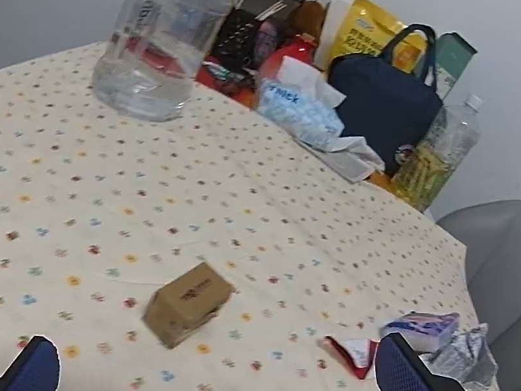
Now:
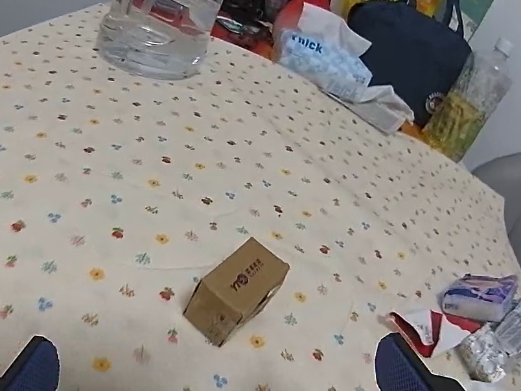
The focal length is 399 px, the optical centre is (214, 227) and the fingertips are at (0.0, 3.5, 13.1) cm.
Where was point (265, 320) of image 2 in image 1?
[212, 332]
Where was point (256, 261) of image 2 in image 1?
[205, 280]
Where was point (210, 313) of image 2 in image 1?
[164, 320]
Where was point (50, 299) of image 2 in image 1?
[34, 296]
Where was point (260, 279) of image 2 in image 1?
[207, 295]
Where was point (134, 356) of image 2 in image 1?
[98, 348]
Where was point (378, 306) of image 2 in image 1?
[318, 331]
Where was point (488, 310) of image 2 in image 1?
[425, 342]
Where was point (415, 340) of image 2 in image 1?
[349, 363]
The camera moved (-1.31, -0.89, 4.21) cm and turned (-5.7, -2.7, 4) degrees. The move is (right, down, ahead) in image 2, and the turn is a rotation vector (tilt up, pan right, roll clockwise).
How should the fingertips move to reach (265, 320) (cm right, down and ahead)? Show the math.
Match in image 1: (212, 332)
Lens distortion: small
With the camera's turn undone = (212, 332) rotated by (5.7, 2.7, -4) degrees = (236, 290)
Parallax in y = 290 − 320 = -30 px
Pixels from centre = 290 − 227 = 63 px
Depth = (focal length × move down − pixels from centre × move ahead) / parallax = (399 × (-0.89) − 63 × 4.21) / (-30) = (-355.11 − 265.23) / (-30) = -620.34 / (-30) = 20.7 cm
Right of the camera = (x − centre x) × depth / focal length = (265 − 214) × 20.7 / 399 = 2.6 cm
Down from the camera = (y − centre y) × depth / focal length = (320 − 227) × 20.7 / 399 = 4.8 cm
Offset = (right, down, depth) − fingertips = (2.6, 4.8, 20.7) − (0.0, 3.5, 13.1) = (2.6, 1.3, 7.6) cm
Would the fingertips close on that exact spot? no
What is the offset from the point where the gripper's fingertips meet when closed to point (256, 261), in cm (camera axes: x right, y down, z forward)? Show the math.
Match in image 1: (205, 280)
Lens distortion: small
With the camera's turn undone = (205, 280) rotated by (5.7, 2.7, -4) degrees = (226, 240)
Parallax in x = 226 − 256 = -30 px
Pixels from centre = 226 − 214 = 12 px
Depth = (focal length × move right − pixels from centre × move ahead) / parallax = (399 × (-1.31) − 12 × 4.21) / (-30) = (-522.69 − 50.52) / (-30) = -573.21 / (-30) = 19.1 cm
Right of the camera = (x − centre x) × depth / focal length = (256 − 214) × 19.1 / 399 = 2.0 cm
Down from the camera = (y − centre y) × depth / focal length = (261 − 227) × 19.1 / 399 = 1.6 cm
Offset = (right, down, depth) − fingertips = (2.0, 1.6, 19.1) − (0.0, 3.5, 13.1) = (2.0, -1.9, 6.0) cm
Would the fingertips close on that exact spot? no
